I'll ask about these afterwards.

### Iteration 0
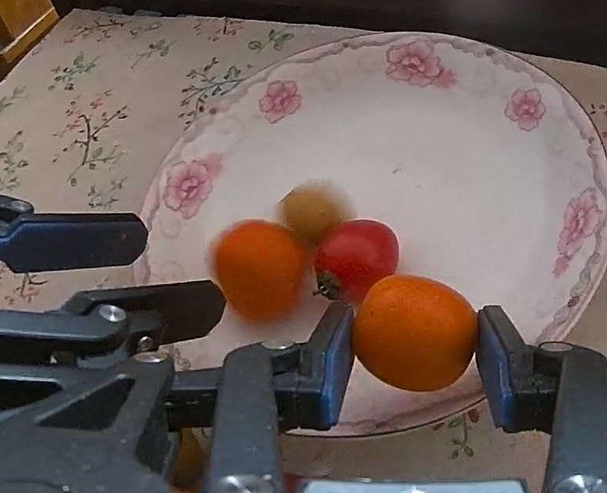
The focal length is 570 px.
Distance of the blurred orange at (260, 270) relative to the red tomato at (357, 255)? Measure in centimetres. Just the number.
3.4
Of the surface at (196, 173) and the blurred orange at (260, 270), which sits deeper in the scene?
surface at (196, 173)

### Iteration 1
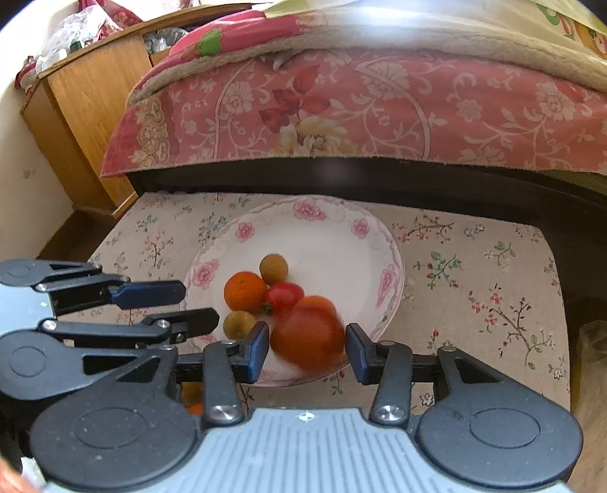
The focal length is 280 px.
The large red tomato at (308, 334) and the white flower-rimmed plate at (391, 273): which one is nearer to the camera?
large red tomato
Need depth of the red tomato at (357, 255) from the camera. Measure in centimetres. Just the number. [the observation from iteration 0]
19.8
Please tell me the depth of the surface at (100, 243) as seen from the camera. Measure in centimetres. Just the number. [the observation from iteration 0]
19.3
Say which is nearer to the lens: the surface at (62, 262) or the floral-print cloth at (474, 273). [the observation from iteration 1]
surface at (62, 262)
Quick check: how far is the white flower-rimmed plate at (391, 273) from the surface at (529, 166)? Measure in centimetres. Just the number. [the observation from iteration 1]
17.7
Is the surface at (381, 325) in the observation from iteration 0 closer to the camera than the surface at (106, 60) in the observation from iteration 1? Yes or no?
yes
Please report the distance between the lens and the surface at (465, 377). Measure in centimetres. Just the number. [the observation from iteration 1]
7.2
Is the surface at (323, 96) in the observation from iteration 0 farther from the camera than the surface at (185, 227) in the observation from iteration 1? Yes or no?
no
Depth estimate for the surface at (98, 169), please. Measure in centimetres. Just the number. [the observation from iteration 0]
31.2
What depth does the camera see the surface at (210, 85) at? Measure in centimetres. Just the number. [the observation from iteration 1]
27.8
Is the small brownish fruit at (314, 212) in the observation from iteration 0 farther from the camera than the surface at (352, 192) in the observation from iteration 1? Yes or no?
no
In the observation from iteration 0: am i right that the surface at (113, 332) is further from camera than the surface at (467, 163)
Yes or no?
no
